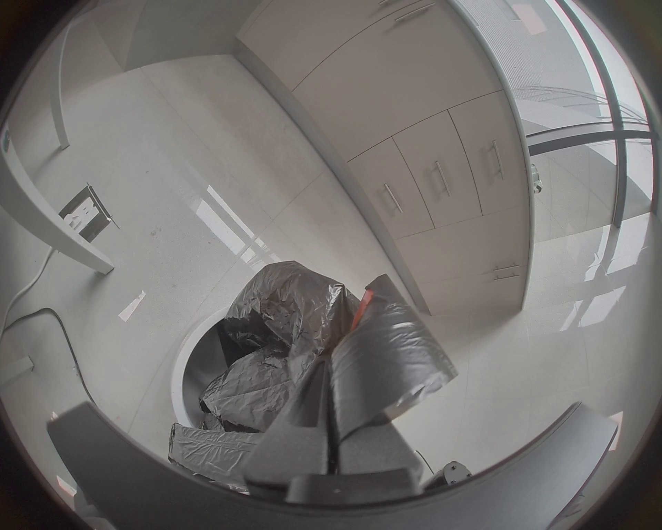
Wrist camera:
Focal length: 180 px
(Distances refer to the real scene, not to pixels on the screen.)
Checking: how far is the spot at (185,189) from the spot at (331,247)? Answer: 524 millimeters.
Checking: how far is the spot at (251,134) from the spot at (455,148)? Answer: 728 millimeters.
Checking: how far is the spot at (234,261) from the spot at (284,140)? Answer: 534 millimeters.
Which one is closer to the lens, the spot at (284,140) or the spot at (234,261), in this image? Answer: The spot at (234,261).
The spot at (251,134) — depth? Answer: 508 millimeters.
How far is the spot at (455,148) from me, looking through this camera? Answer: 481 millimeters.
